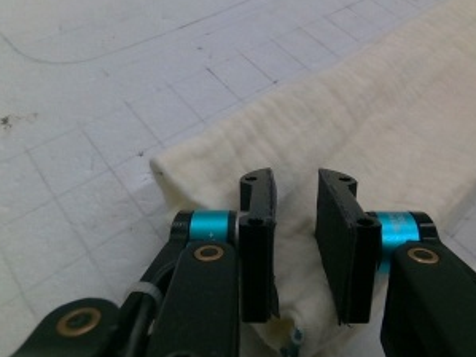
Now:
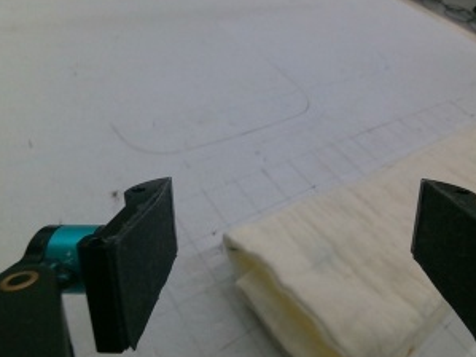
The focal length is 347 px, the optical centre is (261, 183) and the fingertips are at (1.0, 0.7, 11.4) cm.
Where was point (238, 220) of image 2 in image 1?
[173, 135]
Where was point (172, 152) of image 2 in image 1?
[85, 59]
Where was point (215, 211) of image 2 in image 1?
[143, 126]
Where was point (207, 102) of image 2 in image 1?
out of view
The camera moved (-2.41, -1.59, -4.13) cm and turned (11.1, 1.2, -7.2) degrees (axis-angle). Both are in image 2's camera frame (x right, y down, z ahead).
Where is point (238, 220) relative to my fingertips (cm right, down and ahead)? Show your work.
Same point in image 1: (173, 135)
Lens distortion: small
With the camera's turn undone = (173, 135) rotated by (-11.1, -1.2, 7.2) degrees = (169, 191)
Disparity in x = 169 - 238 = -69 px
Pixels from centre = 169 - 261 = -92 px
Depth = (focal length * move right - pixels from centre * move ahead) / disparity = (347 * (-2.41) - (-92) * (-4.13)) / (-69) = (-836.27 - 379.96) / (-69) = -1216.23 / (-69) = 17.6 cm
Right of the camera = (x - centre x) * depth / focal length = (238 - 261) * 17.6 / 347 = -1.2 cm
Down from the camera = (y - centre y) * depth / focal length = (220 - 183) * 17.6 / 347 = 1.9 cm
From the fingertips = (right, down, depth) - fingertips = (-1.2, 1.9, 17.6) - (1.0, 0.7, 11.4) = (-2.2, 1.2, 6.2) cm
Would closing now pinch that exact spot? no
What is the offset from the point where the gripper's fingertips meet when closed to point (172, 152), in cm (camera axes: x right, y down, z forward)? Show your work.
Same point in image 1: (85, 59)
Lens distortion: small
With the camera's turn undone = (85, 59) rotated by (-11.1, -1.2, 7.2) degrees = (98, 110)
Disparity in x = 98 - 172 = -74 px
Pixels from centre = 98 - 261 = -163 px
Depth = (focal length * move right - pixels from centre * move ahead) / disparity = (347 * (-2.41) - (-163) * (-4.13)) / (-74) = (-836.27 - 673.19) / (-74) = -1509.46 / (-74) = 20.4 cm
Right of the camera = (x - centre x) * depth / focal length = (172 - 261) * 20.4 / 347 = -5.2 cm
Down from the camera = (y - centre y) * depth / focal length = (152 - 183) * 20.4 / 347 = -1.8 cm
From the fingertips = (right, down, depth) - fingertips = (-5.2, -1.8, 20.4) - (1.0, 0.7, 11.4) = (-6.2, -2.5, 9.0) cm
Would closing now pinch that exact spot? no
